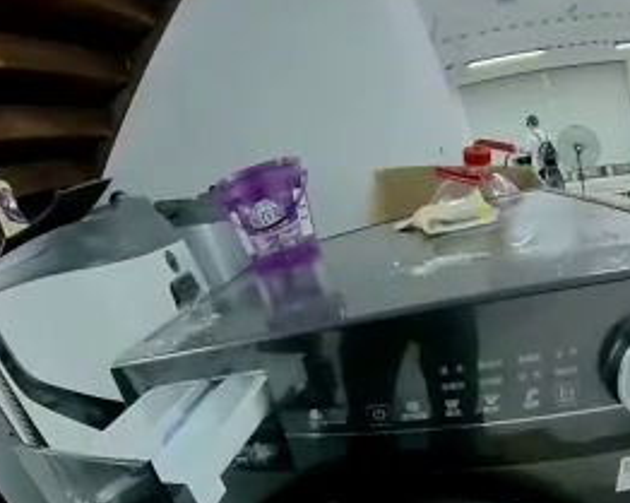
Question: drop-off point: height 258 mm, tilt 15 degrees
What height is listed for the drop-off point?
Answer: 258 mm

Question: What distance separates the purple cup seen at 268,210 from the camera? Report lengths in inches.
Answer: 26.1 inches

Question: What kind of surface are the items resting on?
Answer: They are resting on the shiny dark top of an appliance with a control panel on its front.

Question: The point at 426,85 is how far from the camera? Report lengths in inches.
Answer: 65.6 inches

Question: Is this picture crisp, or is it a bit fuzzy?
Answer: It is rather blurry and low in detail, though the scene is fairly well lit.

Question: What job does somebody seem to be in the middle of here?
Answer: It looks like someone is getting ready to do laundry, with the washer's detergent drawer pulled open.

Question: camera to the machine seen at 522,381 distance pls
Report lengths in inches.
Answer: 9.3 inches

